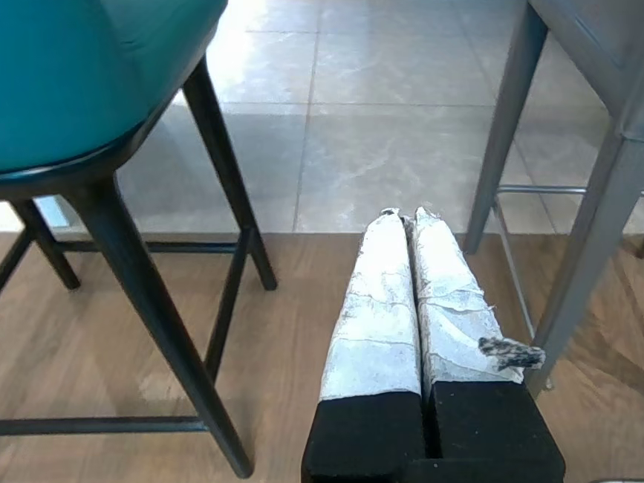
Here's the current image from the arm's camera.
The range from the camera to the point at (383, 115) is 1.45 m.
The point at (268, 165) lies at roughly 1.28 m from the camera.
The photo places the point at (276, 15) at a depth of 2.05 m.
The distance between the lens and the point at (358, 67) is 1.69 m.
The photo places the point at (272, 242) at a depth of 1.07 m.
